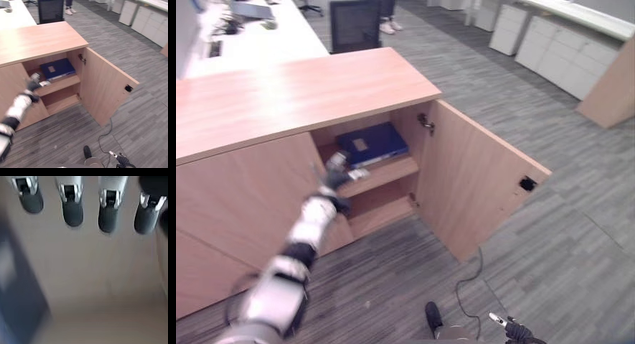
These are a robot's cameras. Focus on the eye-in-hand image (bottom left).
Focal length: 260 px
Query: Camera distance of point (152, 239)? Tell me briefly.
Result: Maybe 0.577 m.
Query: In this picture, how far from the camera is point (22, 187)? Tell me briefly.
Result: Around 0.182 m.
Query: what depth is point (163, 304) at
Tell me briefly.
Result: It's roughly 0.547 m from the lens.
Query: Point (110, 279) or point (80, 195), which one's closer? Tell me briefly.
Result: Point (80, 195).
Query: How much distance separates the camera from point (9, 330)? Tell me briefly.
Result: Estimated at 0.506 m.
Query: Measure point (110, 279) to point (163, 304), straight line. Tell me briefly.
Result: Straight line: 0.151 m.
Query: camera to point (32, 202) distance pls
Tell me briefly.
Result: About 0.196 m.
